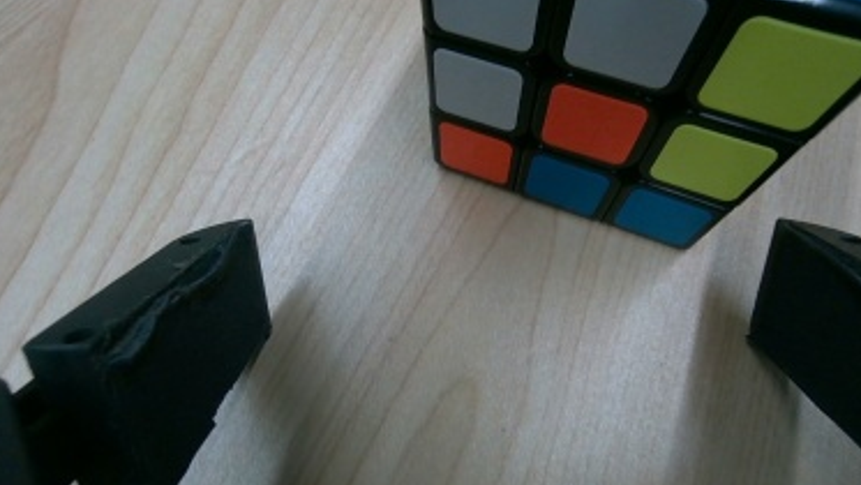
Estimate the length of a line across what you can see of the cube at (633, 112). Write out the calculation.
True span ≈ 5.6 cm
Endpoints: (430, 112), (839, 112)
Apparent span = 839 − 430 = 409 px
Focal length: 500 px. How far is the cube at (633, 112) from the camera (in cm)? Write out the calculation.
Distance = focal length × true span / apparent span = 500 × 5.6 / 409 = 6.8 cm
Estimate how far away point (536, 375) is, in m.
0.091
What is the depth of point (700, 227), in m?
0.091
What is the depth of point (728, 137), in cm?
6.5
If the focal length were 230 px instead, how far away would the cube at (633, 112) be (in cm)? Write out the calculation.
Distance = focal length × true span / apparent span = 230 × 5.6 / 409 = 3.1 cm
